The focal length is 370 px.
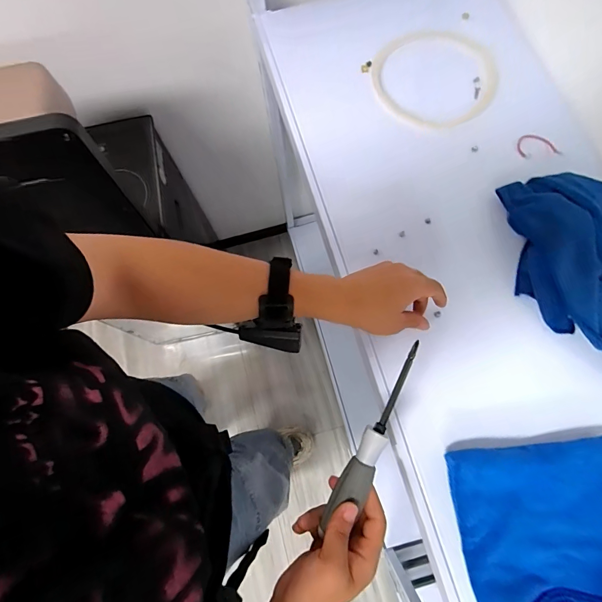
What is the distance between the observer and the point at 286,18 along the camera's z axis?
2.127ft

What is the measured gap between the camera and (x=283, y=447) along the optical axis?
3.684ft

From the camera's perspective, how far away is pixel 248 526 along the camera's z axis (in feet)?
2.033

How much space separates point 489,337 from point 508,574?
24.9 cm

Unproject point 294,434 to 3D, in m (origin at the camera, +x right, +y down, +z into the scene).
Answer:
(-0.020, 0.441, 1.211)

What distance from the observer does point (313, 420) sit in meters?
1.397

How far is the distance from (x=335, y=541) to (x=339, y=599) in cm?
4.0

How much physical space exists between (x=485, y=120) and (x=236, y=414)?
1.148 metres

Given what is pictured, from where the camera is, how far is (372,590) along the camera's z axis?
116.9 cm

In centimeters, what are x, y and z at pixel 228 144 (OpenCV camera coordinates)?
(-18.9, -40.8, 95.5)

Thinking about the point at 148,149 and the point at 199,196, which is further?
the point at 199,196

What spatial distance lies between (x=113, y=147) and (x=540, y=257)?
82.6 cm

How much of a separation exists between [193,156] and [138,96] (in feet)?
0.655

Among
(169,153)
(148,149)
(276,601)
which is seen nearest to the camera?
(276,601)

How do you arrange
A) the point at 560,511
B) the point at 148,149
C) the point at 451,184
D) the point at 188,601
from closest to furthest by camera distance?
the point at 188,601 → the point at 560,511 → the point at 451,184 → the point at 148,149

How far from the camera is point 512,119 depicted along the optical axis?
0.536m

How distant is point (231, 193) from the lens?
107.5 centimetres

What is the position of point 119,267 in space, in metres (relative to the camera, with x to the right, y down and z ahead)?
(-0.163, -0.030, 0.329)

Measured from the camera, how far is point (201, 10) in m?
0.639

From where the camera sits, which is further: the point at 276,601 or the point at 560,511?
the point at 560,511

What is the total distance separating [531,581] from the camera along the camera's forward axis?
0.357m

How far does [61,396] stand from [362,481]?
0.866ft

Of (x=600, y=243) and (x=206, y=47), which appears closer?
(x=600, y=243)
